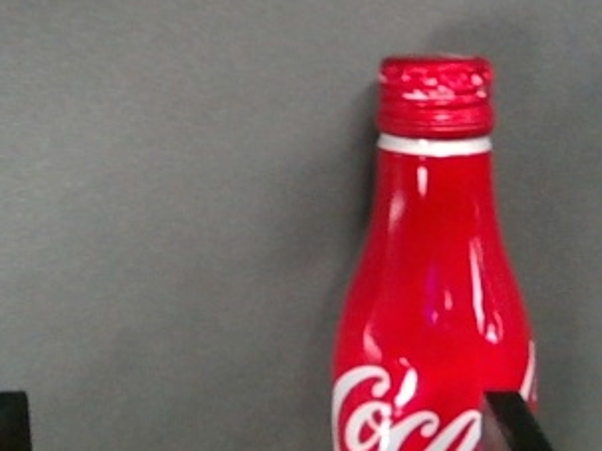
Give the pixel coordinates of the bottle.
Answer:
(430, 360)

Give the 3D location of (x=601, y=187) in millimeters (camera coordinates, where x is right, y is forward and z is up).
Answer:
(85, 218, 11)

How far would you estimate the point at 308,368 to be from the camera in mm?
235

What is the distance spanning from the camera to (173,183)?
0.222m

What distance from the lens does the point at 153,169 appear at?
8.69 inches

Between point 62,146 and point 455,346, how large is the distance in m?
0.123

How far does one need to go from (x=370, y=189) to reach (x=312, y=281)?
0.105ft

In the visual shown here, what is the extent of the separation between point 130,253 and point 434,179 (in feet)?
0.313

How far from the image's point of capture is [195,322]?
0.233 m

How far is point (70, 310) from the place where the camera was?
0.233 m

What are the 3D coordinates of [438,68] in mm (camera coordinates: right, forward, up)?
(32, 177, 37)

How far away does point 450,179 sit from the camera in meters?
0.183

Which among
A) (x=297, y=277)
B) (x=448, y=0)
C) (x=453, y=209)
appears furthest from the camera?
(x=297, y=277)

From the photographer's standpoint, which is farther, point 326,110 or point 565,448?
point 565,448

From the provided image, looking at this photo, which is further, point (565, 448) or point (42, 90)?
point (565, 448)

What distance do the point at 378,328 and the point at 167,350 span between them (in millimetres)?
76

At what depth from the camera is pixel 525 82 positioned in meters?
0.211

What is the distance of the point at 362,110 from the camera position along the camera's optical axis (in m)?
0.214
